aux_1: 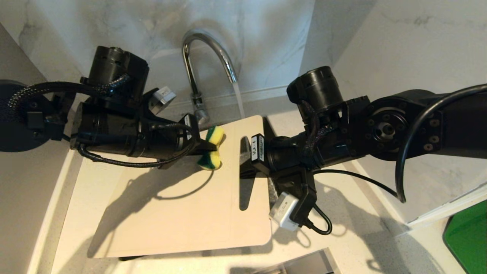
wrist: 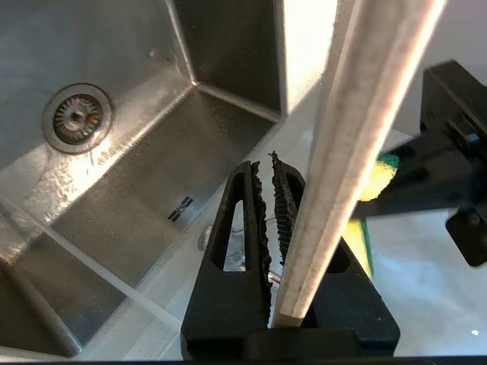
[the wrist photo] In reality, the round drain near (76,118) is 0.115 meters wide.
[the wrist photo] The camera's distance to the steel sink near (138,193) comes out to 0.558 meters.
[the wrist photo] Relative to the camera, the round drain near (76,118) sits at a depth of 0.507 meters.
